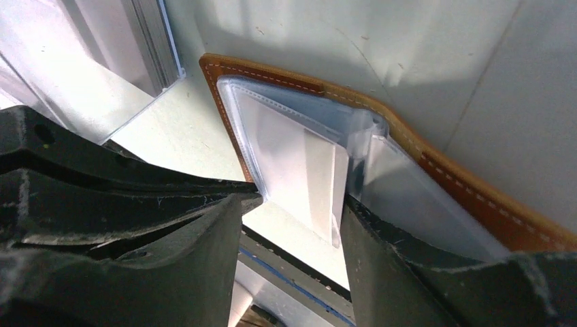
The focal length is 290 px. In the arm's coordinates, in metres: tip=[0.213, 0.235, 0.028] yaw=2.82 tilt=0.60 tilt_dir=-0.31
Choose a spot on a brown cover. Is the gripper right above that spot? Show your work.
Brown cover: pixel (525, 231)
Where the gripper would land: (294, 192)
Gap right in the image: about 0.086 m
Gap up in the image: about 0.038 m, after correcting for the viewing angle (in raw pixels, the point is below the landing spot)
Image right, in the arm's axes = (cos(yaw), sin(yaw)) = (cos(2.82), sin(2.82)) = (-0.949, 0.316)
Image up, in the arm's axes = (-sin(yaw), cos(yaw)) = (-0.316, -0.949)
Move = gap right * image right + gap up * image up = 0.086 * (-0.949, 0.316) + 0.038 * (-0.316, -0.949) = (-0.094, -0.009) m
New position = tip + move = (0.213, 0.235) + (-0.094, -0.009) = (0.119, 0.226) m
Length of the move = sqrt((-0.094)^2 + (-0.009)^2) = 0.094 m
Lined up (within 0.02 m)? 0.094 >= 0.02, so no
